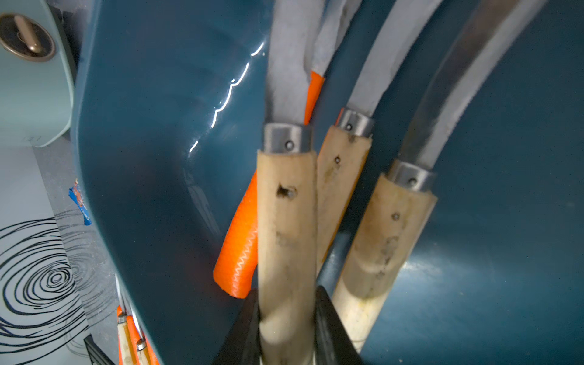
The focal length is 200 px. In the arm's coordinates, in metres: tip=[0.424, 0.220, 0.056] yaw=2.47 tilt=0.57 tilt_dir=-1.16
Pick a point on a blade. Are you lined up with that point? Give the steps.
Blade: pixel (499, 19)
Spot straight below the gripper: (287, 298)
Offset right in the picture ≈ 0.062 m
Offset up in the picture ≈ 0.103 m
Picture right, in the arm's axes = (cos(yaw), sin(yaw)) = (cos(2.47), sin(2.47)) = (-0.783, 0.622)
Picture up, in the arm's axes = (-sin(yaw), cos(yaw)) = (-0.622, -0.783)
Move = offset right × picture right + offset up × picture up = 0.062 × (-0.783, 0.622) + 0.103 × (-0.622, -0.783) = (-0.113, -0.042) m
Goal = tip + move = (0.424, 0.220) + (-0.113, -0.042) = (0.311, 0.178) m
Length of the move = √((-0.113)² + (-0.042)²) = 0.121 m
Lined up (within 0.02 m)? 0.121 ≥ 0.02, so no
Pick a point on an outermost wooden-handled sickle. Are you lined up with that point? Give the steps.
Outermost wooden-handled sickle: pixel (402, 202)
Spot straight below the gripper: (287, 298)
Offset right in the picture ≈ 0.042 m
Offset up in the picture ≈ 0.046 m
Picture right, in the arm's axes = (cos(yaw), sin(yaw)) = (cos(2.47), sin(2.47)) = (-0.783, 0.622)
Picture up, in the arm's axes = (-sin(yaw), cos(yaw)) = (-0.622, -0.783)
Move = offset right × picture right + offset up × picture up = 0.042 × (-0.783, 0.622) + 0.046 × (-0.622, -0.783) = (-0.061, -0.010) m
Goal = tip + move = (0.424, 0.220) + (-0.061, -0.010) = (0.363, 0.210) m
Length of the move = √((-0.061)² + (-0.010)²) = 0.062 m
Lined up (within 0.02 m)? 0.062 ≥ 0.02, so no
